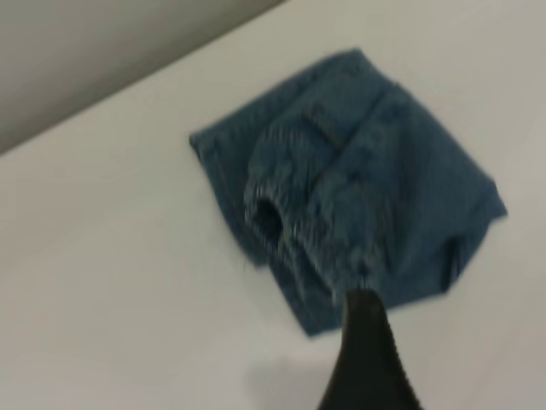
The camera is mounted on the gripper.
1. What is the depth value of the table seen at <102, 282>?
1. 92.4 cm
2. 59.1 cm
2
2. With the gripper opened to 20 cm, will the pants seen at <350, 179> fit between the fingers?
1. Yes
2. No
2
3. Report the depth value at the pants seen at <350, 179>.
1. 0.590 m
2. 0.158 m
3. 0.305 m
1
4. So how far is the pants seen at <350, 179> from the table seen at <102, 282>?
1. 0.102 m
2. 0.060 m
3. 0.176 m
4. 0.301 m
4
